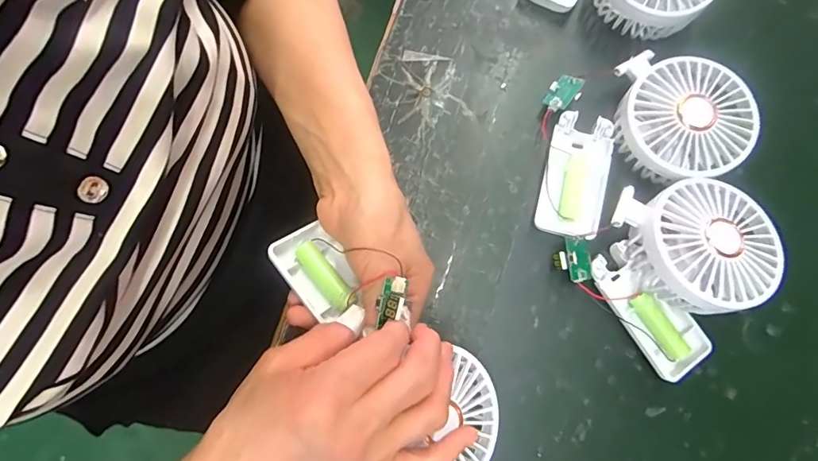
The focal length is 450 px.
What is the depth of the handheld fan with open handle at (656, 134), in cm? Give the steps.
Edges: (533, 221), (758, 109)
True size ≈ 18.3 cm
Apparent size = √((758 - 533)² + (221 - 109)²) = 251 px
Depth = focal length × true size / apparent size = 450 × 18.3 / 251 = 32.8 cm
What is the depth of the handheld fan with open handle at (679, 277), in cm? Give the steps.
Edges: (620, 322), (753, 199)
True size ≈ 12.3 cm
Apparent size = √((753 - 620)² + (322 - 199)²) = 181 px
Depth = focal length × true size / apparent size = 450 × 12.3 / 181 = 30.6 cm
